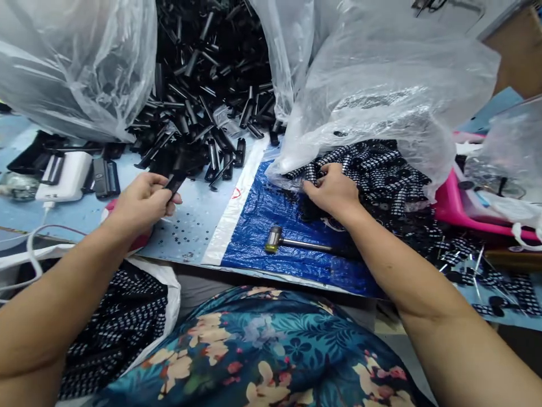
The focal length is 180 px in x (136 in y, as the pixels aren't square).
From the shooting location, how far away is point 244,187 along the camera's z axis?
1.258ft

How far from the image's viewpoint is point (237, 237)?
0.345 meters

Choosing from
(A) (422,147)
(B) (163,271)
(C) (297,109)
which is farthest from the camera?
(C) (297,109)

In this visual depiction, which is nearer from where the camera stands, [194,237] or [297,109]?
[194,237]

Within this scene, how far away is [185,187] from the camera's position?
0.390m

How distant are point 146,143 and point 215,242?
0.306m

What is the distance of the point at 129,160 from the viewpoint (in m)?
0.409

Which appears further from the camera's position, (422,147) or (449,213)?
(449,213)

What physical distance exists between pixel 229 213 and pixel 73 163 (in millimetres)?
386

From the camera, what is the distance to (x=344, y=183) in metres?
0.282

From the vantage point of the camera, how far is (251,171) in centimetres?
40.8

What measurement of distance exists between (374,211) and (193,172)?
428mm

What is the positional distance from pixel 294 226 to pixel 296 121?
0.983ft

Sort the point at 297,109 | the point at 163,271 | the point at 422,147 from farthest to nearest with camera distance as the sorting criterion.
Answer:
the point at 297,109 > the point at 163,271 > the point at 422,147

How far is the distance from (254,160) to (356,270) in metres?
0.377

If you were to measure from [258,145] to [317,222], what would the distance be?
0.958ft

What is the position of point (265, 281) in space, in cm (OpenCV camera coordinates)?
(-1.3, 23.3, 39.7)

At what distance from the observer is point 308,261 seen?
0.340 meters

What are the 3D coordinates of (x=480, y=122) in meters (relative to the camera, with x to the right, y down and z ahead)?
(0.688, -0.354, 0.606)

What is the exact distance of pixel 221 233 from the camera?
34.3 centimetres

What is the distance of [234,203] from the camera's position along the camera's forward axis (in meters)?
0.369

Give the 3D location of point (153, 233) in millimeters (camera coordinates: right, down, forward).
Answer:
(-237, 79, 344)
